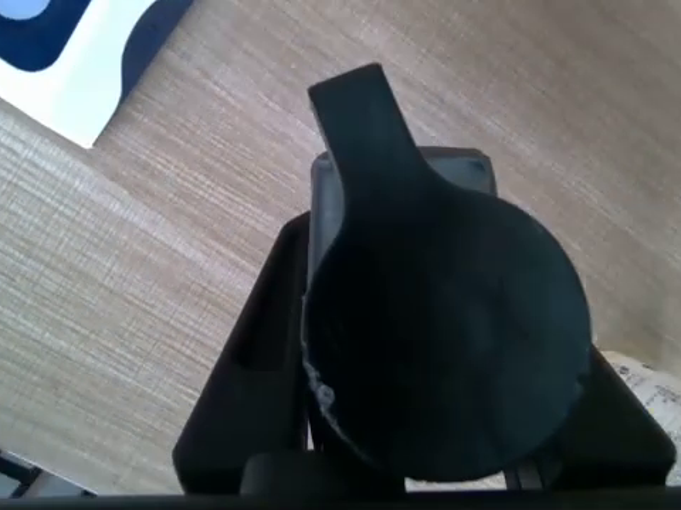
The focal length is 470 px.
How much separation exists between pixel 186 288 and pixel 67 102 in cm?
8.8

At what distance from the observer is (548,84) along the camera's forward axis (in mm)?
223

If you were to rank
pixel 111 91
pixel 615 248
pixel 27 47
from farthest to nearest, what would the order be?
1. pixel 615 248
2. pixel 111 91
3. pixel 27 47

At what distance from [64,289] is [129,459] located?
0.276 feet

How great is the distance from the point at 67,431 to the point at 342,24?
224 mm

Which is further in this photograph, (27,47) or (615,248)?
(615,248)

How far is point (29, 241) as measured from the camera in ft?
0.661

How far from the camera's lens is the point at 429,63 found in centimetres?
21.6

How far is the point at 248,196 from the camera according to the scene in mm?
211

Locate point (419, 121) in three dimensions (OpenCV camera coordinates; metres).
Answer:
(0.037, -0.063, 0.218)

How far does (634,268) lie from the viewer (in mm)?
238

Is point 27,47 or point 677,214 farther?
point 677,214

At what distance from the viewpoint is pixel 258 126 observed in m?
0.209

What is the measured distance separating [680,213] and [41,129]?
0.310 meters

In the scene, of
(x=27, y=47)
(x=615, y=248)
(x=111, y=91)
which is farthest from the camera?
(x=615, y=248)

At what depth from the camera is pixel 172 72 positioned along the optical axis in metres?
0.203

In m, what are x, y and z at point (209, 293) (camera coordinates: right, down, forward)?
(-0.060, 0.018, 0.213)

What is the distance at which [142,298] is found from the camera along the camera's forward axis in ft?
0.688

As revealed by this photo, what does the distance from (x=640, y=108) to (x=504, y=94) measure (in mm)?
73

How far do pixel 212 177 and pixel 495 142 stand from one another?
0.135 meters

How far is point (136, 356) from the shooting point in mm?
212

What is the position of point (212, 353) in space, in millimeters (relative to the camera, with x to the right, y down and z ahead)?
(-60, 46, 216)
